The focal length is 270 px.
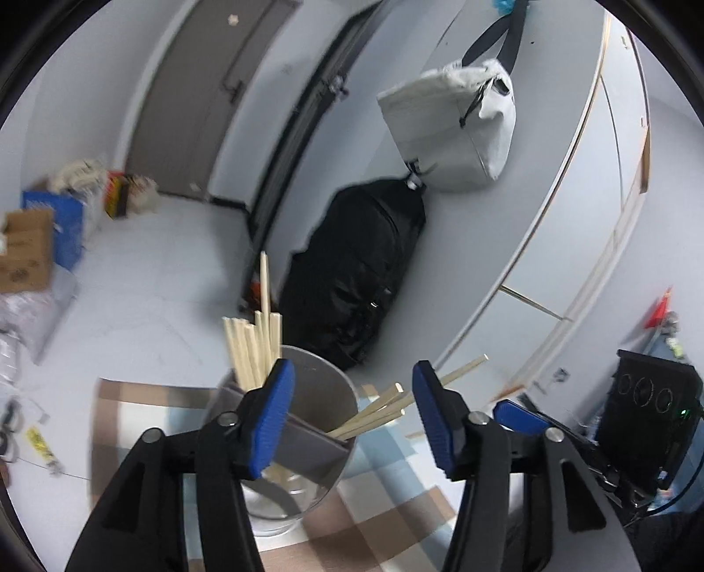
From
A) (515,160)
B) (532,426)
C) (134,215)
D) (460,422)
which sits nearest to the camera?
(460,422)

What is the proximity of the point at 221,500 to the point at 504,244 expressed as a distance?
1.500 ft

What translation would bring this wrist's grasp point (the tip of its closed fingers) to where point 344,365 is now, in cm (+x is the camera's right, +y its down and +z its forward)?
(-1.4, 10.1, 42.8)

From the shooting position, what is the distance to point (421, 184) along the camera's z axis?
505 millimetres

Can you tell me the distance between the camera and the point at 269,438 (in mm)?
83

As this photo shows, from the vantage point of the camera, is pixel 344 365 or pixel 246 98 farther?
pixel 246 98

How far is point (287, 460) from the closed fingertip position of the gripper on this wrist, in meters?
0.126

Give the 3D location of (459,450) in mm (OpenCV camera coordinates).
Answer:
(33, 46, 69)

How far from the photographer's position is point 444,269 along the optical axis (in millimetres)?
477

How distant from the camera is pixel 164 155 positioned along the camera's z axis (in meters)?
1.564

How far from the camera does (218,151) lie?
5.803 ft

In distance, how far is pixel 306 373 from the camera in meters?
0.215

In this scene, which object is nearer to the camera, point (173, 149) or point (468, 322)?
point (468, 322)

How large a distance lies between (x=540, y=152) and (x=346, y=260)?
15.71 inches

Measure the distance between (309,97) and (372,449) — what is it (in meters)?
2.108

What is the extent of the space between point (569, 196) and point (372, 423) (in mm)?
507

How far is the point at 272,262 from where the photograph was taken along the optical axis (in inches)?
50.79

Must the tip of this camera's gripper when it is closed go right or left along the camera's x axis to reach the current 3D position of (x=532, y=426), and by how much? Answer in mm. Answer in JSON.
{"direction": "right", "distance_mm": 140}

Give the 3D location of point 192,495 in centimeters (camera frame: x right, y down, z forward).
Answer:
(-16.0, 19.8, 18.6)

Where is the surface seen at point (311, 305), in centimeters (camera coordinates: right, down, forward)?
(-7.8, 0.9, 53.6)

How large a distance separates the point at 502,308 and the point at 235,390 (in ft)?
1.551

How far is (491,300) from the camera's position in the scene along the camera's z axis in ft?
1.389

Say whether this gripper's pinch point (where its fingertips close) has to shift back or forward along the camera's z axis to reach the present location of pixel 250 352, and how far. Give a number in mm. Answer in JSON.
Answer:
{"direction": "forward", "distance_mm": 52}

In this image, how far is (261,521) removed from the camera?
0.138m

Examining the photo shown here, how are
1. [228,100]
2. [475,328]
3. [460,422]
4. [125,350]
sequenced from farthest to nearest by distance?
1. [228,100]
2. [125,350]
3. [475,328]
4. [460,422]

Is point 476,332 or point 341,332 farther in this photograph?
point 341,332

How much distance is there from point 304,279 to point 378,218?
8.53 inches
